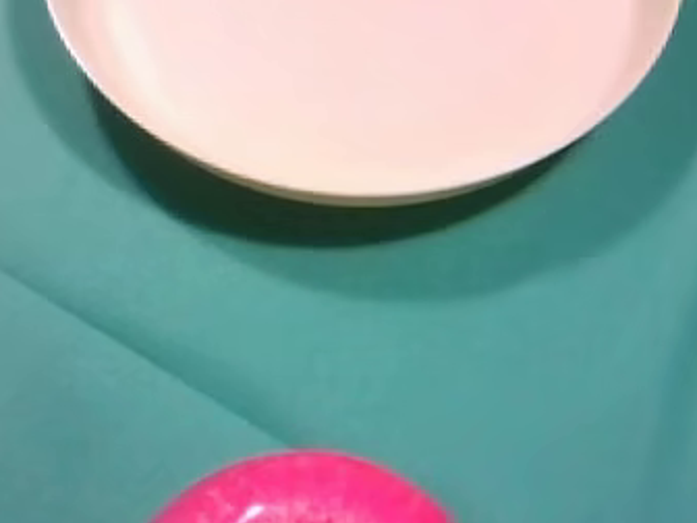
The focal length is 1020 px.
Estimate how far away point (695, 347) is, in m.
0.267
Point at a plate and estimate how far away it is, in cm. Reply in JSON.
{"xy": [339, 30], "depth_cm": 30.6}
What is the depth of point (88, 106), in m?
0.297
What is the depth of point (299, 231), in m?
0.280
